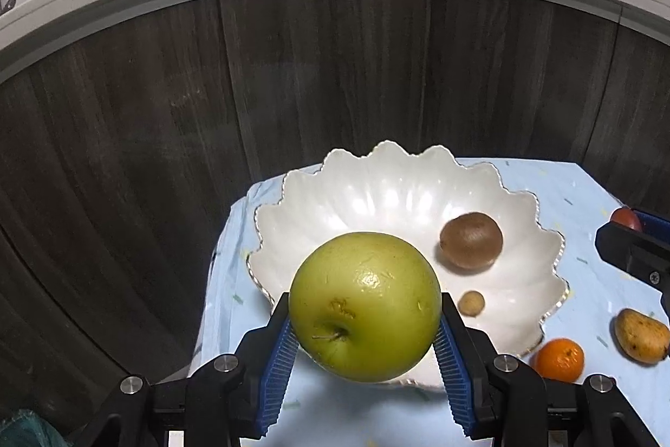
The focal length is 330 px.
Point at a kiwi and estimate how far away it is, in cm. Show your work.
Pixel: (472, 239)
Edge pixels: (458, 217), (484, 268)
Apparent size = sqrt((484 - 458)**2 + (268 - 217)**2) = 57 px
Physical size ~ 5.6 cm
Depth = focal length * physical size / apparent size = 330 * 5.6 / 57 = 32.4 cm
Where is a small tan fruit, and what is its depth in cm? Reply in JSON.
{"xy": [632, 337], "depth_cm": 22.5}
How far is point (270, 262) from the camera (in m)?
0.272
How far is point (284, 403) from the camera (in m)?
0.225
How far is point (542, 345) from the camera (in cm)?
24.0
